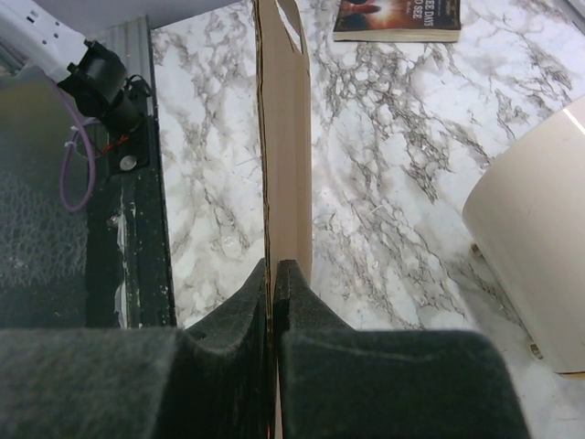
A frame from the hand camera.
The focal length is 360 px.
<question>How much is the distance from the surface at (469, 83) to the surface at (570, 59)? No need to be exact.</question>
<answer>Around 6 in, point to point.</answer>
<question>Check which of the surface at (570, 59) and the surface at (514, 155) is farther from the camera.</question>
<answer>Farther: the surface at (570, 59)</answer>
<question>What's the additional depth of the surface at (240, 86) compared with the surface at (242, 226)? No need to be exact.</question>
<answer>Around 4 in deeper.</answer>
